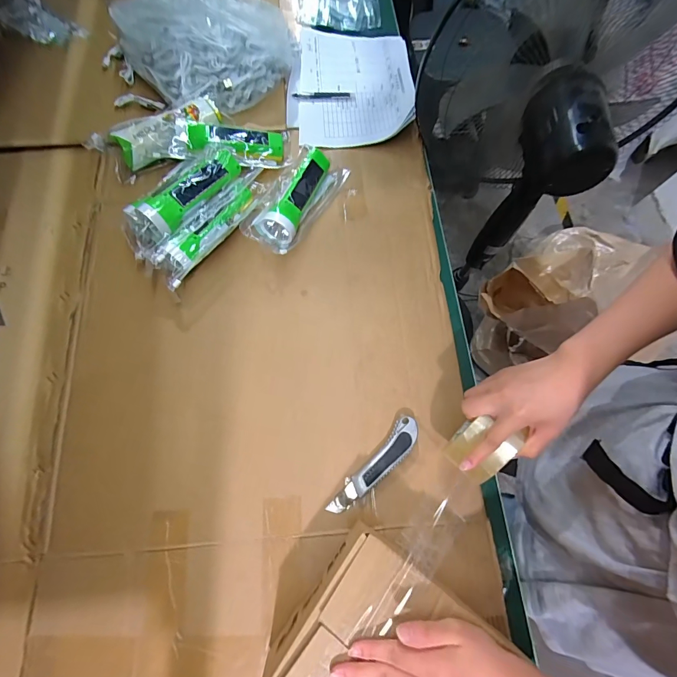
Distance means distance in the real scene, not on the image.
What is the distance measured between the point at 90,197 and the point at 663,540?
85.6cm

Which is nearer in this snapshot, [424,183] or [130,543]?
[130,543]

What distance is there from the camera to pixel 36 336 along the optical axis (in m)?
0.539

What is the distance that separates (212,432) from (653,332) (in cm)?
52.0

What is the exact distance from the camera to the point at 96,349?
21.13 inches

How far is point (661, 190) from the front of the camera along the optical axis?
1.412 meters

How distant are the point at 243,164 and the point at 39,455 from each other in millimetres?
522

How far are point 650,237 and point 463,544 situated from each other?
5.454ft

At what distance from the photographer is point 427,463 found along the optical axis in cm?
49.2

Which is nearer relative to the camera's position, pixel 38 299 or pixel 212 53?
pixel 38 299

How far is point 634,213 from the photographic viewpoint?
61.27 inches

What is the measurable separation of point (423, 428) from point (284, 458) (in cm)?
19.5

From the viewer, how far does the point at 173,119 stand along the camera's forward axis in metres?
0.614

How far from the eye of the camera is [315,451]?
49.9cm

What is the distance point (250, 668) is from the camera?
41.7 cm

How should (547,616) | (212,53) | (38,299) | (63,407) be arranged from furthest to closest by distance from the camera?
(212,53) > (38,299) > (63,407) > (547,616)

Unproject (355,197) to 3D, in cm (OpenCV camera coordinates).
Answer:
(2.9, -23.9, 61.9)

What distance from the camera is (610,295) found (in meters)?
0.902

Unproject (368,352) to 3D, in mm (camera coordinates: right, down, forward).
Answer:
(44, 22, 544)

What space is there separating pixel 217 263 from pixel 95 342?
0.212m

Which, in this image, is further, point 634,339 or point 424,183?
point 424,183

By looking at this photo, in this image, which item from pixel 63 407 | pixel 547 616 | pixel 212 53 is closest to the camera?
pixel 547 616

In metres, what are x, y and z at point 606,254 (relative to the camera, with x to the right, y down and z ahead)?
(0.959, -0.301, 1.304)
